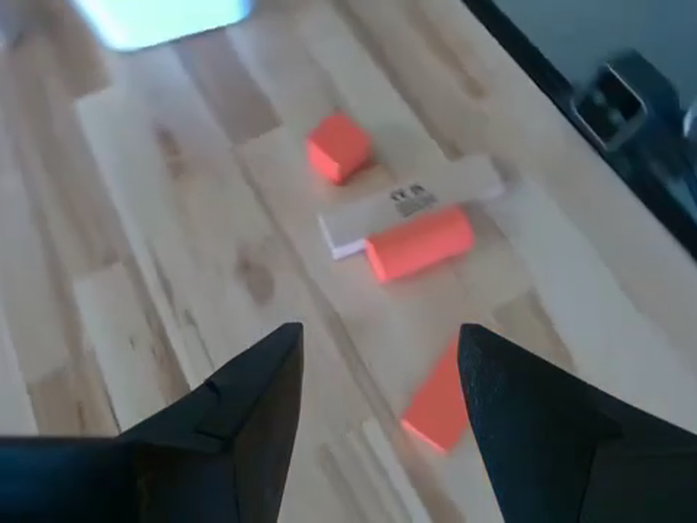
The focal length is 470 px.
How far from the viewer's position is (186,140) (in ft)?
1.115

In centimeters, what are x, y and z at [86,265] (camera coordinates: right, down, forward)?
(-17.2, 0.2, 30.6)

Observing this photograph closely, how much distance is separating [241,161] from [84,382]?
6.83 inches

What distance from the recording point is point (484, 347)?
0.092 meters

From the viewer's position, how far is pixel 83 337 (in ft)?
0.944

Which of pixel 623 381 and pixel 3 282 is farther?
pixel 3 282

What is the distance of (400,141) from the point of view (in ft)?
1.100

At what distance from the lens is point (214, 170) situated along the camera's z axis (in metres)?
0.330

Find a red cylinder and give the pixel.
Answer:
(418, 241)

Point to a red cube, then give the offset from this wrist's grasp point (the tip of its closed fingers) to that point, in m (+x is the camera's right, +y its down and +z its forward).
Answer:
(339, 146), offset (-0.015, -0.094, 0.192)

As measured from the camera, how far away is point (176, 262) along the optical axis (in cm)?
30.5

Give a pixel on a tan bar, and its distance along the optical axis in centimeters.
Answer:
[408,201], 30.2 centimeters

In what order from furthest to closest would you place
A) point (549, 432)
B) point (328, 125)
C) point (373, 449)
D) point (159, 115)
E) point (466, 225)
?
point (159, 115), point (328, 125), point (466, 225), point (373, 449), point (549, 432)

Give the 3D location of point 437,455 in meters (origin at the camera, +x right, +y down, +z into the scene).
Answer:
(0.050, 0.108, 0.260)

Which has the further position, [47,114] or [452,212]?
[47,114]

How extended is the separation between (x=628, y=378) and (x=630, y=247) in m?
0.085

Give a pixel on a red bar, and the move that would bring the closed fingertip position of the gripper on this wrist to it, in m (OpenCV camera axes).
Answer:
(440, 403), offset (0.041, 0.058, 0.149)

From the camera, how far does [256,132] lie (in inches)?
13.42

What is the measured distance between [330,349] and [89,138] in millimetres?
237

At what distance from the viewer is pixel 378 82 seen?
14.00 inches

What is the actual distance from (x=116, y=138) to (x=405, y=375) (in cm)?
26.5
